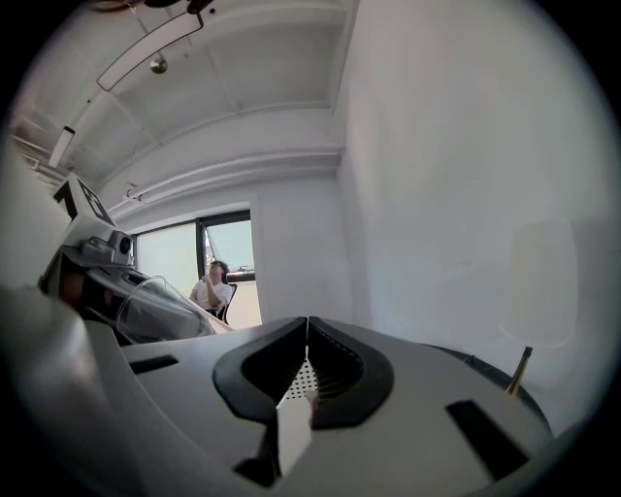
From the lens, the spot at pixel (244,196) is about 5.0 ft away.
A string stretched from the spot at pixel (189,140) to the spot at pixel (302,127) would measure 5.3 ft.
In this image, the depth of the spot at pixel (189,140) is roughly 4.7 ft.
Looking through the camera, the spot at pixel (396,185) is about 2.0 ft away.
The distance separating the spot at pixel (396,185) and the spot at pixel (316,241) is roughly 3.4 ft.
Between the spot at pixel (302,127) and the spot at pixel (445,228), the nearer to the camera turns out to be the spot at pixel (445,228).
